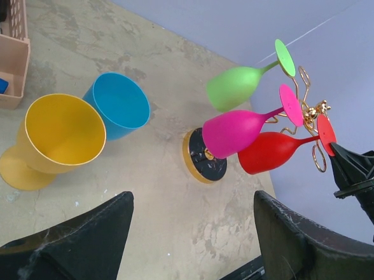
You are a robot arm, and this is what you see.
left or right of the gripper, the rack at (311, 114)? right
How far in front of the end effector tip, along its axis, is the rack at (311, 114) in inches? 12 in
